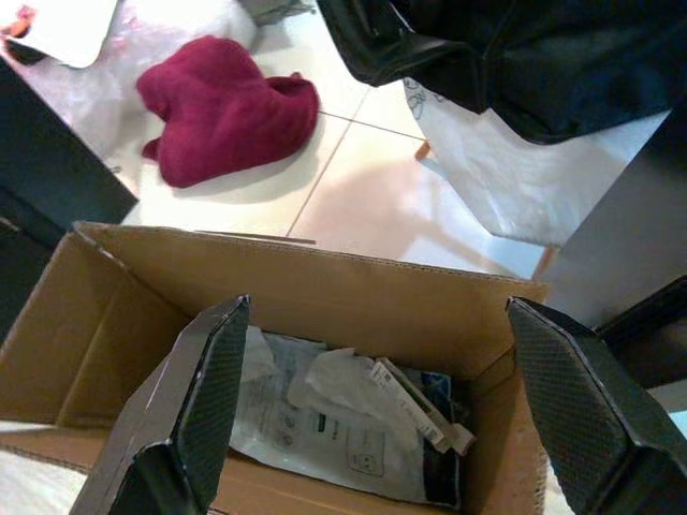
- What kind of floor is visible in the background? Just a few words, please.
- Light-coloured tiles
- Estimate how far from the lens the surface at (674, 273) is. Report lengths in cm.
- 20.9 centimetres.
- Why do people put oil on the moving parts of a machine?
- Oil reduces friction, so the parts move smoothly and wear out more slowly.
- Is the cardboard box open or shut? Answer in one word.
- Open
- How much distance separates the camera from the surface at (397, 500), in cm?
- 52.1 centimetres.
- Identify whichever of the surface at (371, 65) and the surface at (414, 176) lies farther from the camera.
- The surface at (414, 176).
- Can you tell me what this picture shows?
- A gripper with two dark, textured fingers is held over a cardboard box containing plastic packaging and other small items, with a dark red plush-looking item on the tiled floor beyond it.
